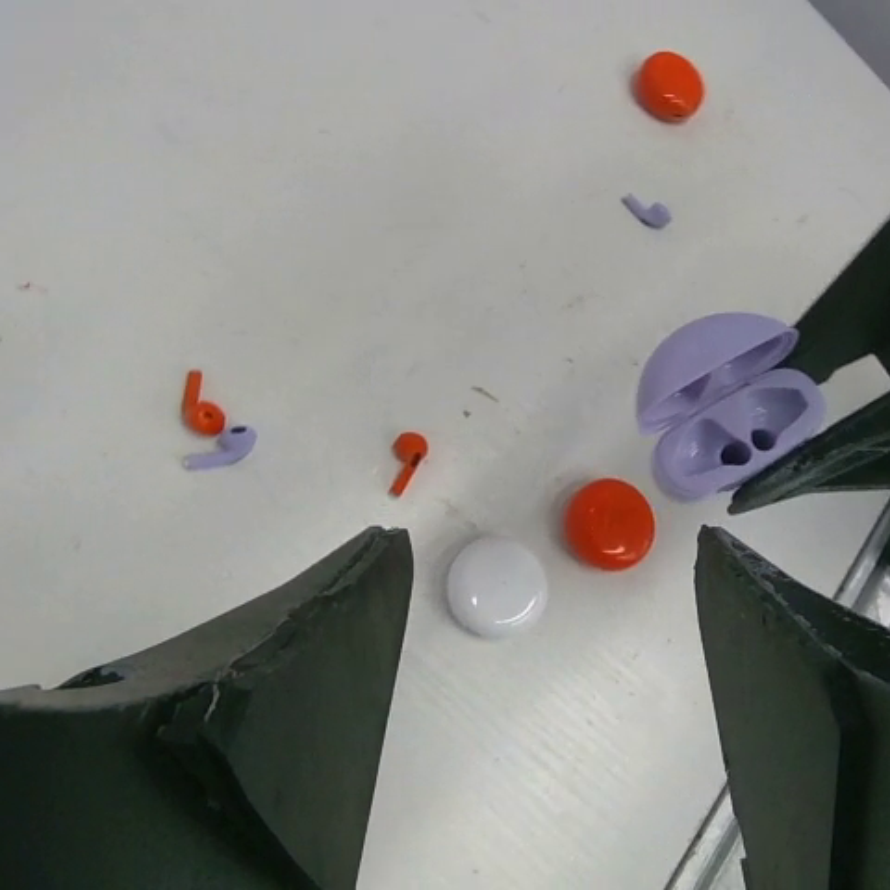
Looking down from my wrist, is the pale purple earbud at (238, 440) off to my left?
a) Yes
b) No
a
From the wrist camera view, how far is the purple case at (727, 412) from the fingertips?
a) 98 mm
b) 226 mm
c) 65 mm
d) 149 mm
c
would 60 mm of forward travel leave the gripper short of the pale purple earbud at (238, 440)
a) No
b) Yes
b
